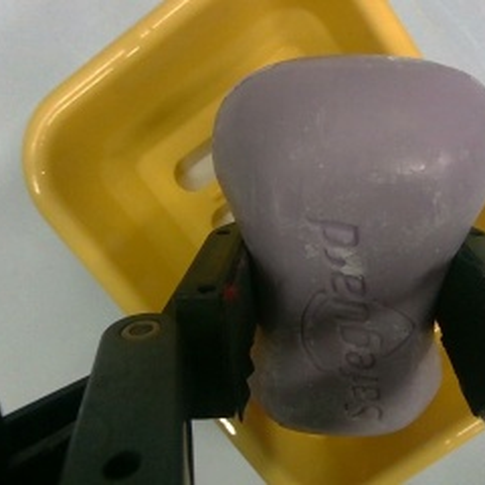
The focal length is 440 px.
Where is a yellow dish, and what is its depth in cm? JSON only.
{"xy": [122, 124], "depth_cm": 11.4}
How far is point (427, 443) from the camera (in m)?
0.114
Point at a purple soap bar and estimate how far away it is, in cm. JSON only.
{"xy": [356, 138], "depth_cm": 6.6}
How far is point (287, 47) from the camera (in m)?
0.119
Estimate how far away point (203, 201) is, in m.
0.128
